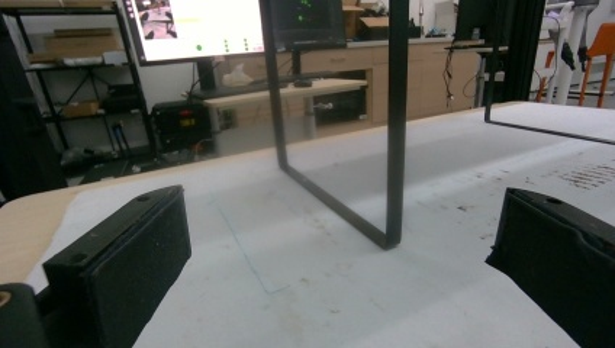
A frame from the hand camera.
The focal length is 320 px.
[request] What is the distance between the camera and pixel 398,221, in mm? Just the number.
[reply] 204
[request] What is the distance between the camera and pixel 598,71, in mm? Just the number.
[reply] 2874
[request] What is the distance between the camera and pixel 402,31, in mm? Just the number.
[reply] 162
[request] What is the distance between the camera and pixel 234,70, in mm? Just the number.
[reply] 1665
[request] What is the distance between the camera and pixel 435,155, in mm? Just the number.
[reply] 376
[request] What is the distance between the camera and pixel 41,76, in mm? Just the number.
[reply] 2347
